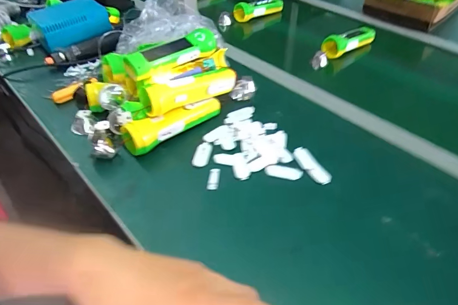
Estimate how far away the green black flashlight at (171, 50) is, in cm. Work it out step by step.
Endpoints: (124, 68), (215, 36)
Actual size: about 16.6 cm
Apparent size = sqrt((215 - 124)^2 + (68 - 36)^2) = 96 px
Focal length: about 330 px
Distance from the camera = focal length * actual size / apparent size = 330 * 16.6 / 96 = 57.1 cm
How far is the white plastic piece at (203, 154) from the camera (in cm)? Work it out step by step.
Endpoints: (206, 142), (198, 167)
Actual size: about 4.1 cm
Apparent size = sqrt((206 - 198)^2 + (167 - 142)^2) = 26 px
Distance from the camera = focal length * actual size / apparent size = 330 * 4.1 / 26 = 52.0 cm
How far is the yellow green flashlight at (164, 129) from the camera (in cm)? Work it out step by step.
Endpoints: (122, 142), (220, 109)
Actual size: about 16.8 cm
Apparent size = sqrt((220 - 122)^2 + (142 - 109)^2) = 103 px
Distance from the camera = focal length * actual size / apparent size = 330 * 16.8 / 103 = 53.8 cm
